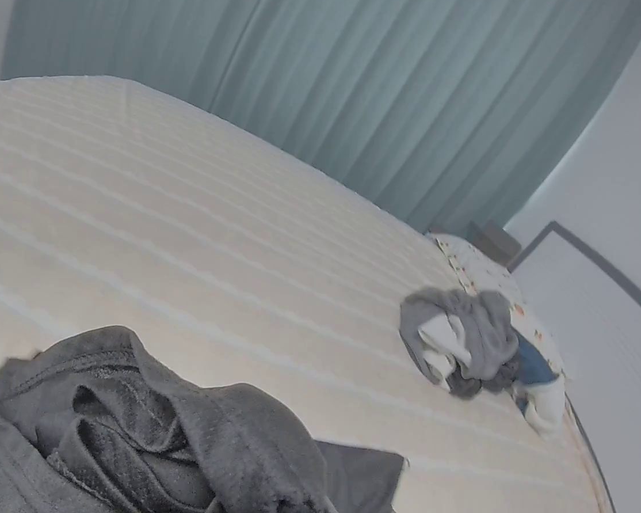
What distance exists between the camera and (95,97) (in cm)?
69.5

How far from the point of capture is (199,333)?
26.8 centimetres

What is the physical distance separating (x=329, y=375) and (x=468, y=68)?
1605mm

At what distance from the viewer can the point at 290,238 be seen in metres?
0.556

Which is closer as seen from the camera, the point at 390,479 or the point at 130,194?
the point at 390,479

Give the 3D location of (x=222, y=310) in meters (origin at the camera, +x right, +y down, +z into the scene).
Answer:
(-0.108, 0.057, 0.313)

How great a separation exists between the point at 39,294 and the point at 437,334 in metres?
0.511

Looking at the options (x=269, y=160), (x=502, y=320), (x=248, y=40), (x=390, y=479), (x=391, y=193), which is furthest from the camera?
(x=391, y=193)

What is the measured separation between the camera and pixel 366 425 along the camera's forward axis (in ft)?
0.958

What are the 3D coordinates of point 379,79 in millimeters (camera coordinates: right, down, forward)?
(298, -850, 1369)

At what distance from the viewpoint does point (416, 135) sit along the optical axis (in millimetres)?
1480

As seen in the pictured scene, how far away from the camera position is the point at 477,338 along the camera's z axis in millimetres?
427

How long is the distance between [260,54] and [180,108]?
0.581m

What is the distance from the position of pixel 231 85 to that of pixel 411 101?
87.2cm

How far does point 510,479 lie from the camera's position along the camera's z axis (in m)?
0.357

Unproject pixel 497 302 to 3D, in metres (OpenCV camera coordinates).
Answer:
(0.325, 0.072, 0.510)

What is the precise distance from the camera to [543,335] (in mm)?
849

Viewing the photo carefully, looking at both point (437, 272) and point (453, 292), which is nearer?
point (453, 292)

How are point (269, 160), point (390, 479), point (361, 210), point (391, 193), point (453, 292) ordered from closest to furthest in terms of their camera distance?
point (390, 479) < point (453, 292) < point (269, 160) < point (361, 210) < point (391, 193)

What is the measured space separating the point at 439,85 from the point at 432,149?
12.42 inches

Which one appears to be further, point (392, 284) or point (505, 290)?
point (505, 290)

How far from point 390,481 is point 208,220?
42.2 centimetres

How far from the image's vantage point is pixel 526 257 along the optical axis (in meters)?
1.344
